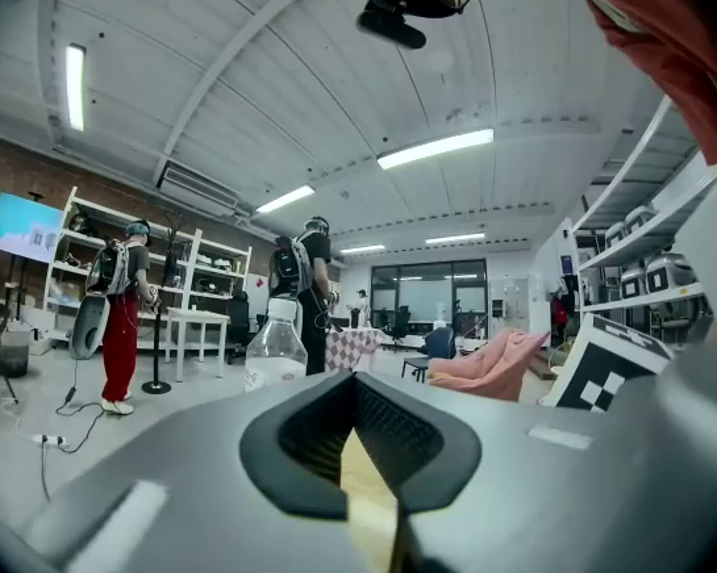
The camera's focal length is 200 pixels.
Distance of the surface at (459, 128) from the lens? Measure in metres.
Depth: 1.578 metres.
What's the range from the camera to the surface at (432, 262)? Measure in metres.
The depth is 4.852 metres.
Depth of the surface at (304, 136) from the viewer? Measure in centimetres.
That's 179.4 centimetres.
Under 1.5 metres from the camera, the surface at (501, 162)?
nope
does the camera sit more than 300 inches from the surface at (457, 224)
nope
